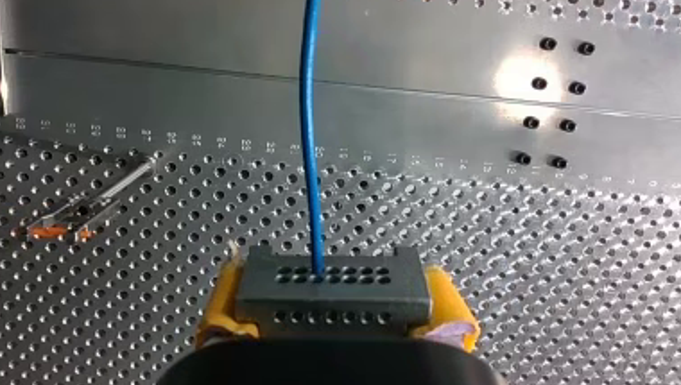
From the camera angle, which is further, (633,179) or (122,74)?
(633,179)

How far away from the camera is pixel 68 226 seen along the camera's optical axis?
291 millimetres

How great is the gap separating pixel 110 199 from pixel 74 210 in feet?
0.08

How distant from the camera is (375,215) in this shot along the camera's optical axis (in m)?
0.46

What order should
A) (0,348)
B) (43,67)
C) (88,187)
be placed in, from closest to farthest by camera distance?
(43,67)
(88,187)
(0,348)

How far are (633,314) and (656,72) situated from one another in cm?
21.3

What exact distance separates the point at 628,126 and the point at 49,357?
54.2 centimetres

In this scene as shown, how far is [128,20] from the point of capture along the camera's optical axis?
1.337 ft

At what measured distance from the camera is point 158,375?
19.49 inches

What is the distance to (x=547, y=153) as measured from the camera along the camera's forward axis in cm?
44.8

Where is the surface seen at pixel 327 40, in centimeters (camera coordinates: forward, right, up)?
(41.7, -1.0, 11.7)

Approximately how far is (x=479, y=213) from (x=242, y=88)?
222mm

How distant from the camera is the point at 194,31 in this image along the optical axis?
1.350 ft

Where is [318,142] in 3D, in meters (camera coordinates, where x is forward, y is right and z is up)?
(0.439, -0.018, 0.041)

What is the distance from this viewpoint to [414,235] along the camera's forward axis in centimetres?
46.5

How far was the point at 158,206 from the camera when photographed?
449 millimetres

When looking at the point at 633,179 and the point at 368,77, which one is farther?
the point at 633,179

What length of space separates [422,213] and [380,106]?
0.10 metres

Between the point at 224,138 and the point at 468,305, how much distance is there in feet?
0.85

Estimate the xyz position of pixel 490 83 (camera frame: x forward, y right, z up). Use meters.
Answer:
(0.430, 0.118, 0.086)

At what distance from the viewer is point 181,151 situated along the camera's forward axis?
43.7cm

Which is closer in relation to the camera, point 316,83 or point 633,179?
point 316,83

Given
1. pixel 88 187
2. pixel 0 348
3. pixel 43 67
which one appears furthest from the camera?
pixel 0 348
